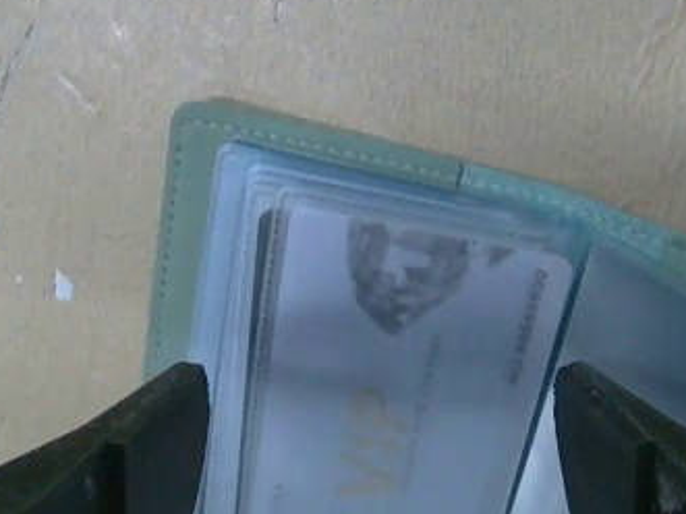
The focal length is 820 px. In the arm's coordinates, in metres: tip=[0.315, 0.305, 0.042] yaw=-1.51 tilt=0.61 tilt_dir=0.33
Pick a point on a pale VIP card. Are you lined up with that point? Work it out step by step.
Pale VIP card: at (407, 334)
Spot straight below the gripper: (393, 354)
Error right in the picture ≈ 0.003 m
Error up in the picture ≈ 0.005 m
Picture right, in the arm's axes = (cos(yaw), sin(yaw)) = (cos(-1.51), sin(-1.51)) = (0.061, -0.998)
Picture up, in the arm's axes = (-sin(yaw), cos(yaw)) = (0.998, 0.061)
Move = error right × picture right + error up × picture up = 0.003 × (0.061, -0.998) + 0.005 × (0.998, 0.061) = (0.005, -0.003) m
New position = tip + move = (0.315, 0.305) + (0.005, -0.003) = (0.320, 0.302) m
Length of the move = √(0.005² + (-0.003)²) = 0.006 m
Lined up (within 0.02 m)? 0.006 < 0.02, so yes
